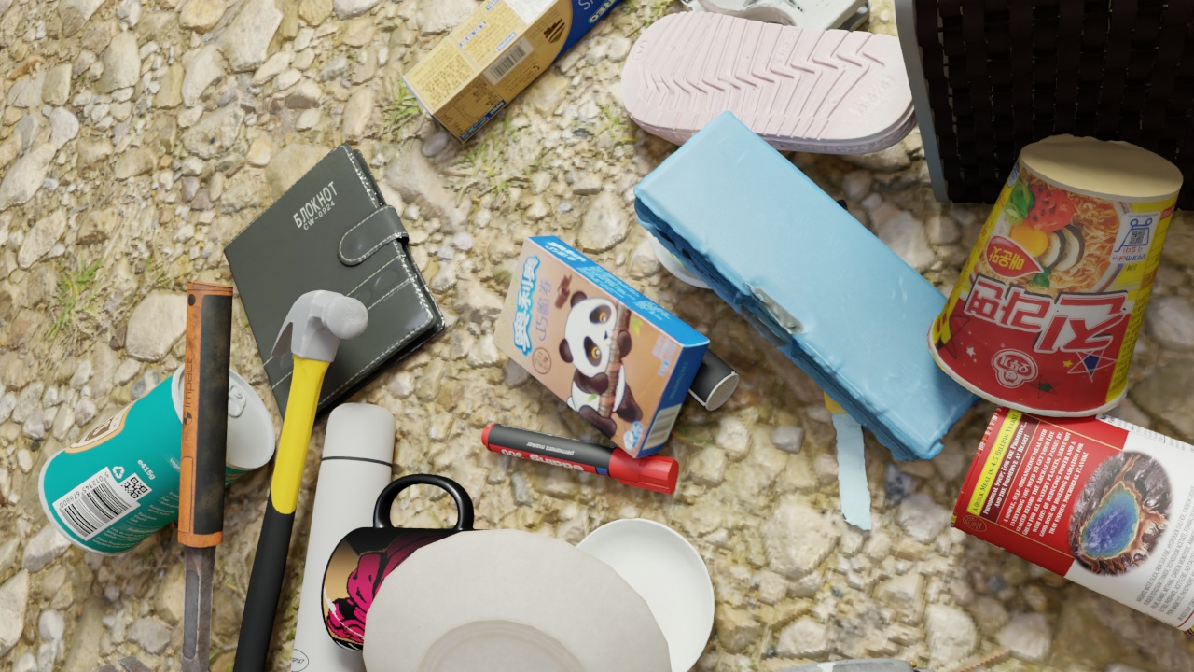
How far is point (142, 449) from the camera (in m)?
0.637
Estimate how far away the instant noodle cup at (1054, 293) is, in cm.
42.3
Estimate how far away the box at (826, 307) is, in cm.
52.2
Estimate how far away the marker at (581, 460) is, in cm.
58.9
